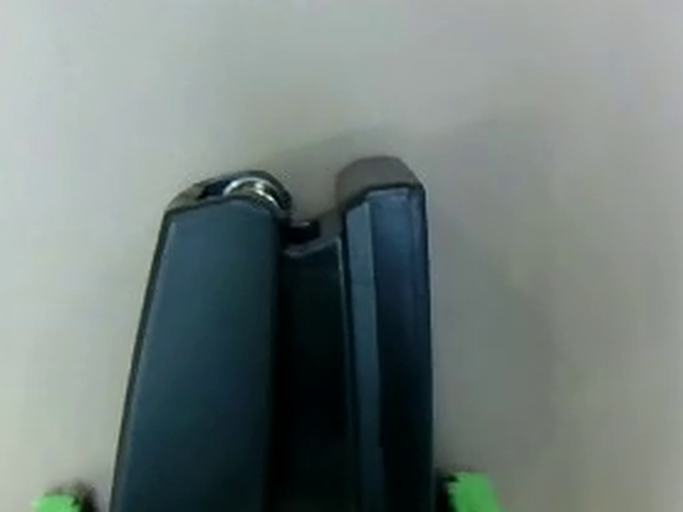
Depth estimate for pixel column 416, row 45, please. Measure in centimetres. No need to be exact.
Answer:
Looks like 14 centimetres.
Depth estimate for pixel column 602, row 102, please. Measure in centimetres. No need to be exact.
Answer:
Looks like 14 centimetres.
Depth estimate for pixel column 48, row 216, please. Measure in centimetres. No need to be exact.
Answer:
Looks like 14 centimetres.
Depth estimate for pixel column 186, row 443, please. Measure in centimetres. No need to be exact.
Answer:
Looks like 12 centimetres.
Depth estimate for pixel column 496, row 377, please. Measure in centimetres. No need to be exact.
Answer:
Looks like 15 centimetres.
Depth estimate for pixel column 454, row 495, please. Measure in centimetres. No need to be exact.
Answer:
Looks like 14 centimetres.
